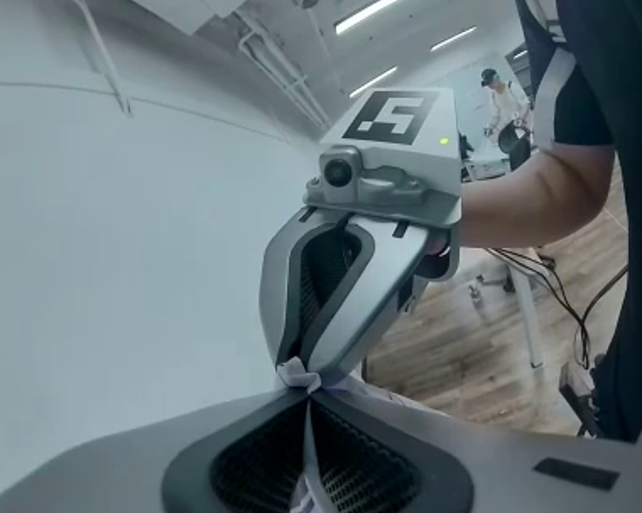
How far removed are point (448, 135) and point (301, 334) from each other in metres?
0.142

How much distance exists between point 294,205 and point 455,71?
18.188 feet

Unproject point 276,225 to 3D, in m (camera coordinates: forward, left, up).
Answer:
(1.639, 0.292, 0.206)

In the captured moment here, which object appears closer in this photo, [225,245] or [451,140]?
[451,140]

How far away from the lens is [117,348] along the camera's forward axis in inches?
19.10

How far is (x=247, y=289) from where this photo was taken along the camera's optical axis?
3.484 feet

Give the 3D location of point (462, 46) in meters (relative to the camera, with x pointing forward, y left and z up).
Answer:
(4.410, -3.227, 4.715)

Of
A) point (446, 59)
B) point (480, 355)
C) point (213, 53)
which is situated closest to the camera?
point (480, 355)

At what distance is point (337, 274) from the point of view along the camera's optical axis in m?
0.172

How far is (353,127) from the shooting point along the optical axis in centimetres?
16.7

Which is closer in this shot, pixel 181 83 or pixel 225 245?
pixel 225 245

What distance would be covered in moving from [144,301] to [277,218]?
1.187m

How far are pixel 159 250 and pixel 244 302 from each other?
1.300 ft

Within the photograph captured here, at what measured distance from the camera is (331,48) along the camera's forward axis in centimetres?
399.9

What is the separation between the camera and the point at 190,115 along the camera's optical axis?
129.8cm

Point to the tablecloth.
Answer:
[318, 510]

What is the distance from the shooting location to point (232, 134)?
5.635 ft

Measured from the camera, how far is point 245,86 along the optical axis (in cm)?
279.9
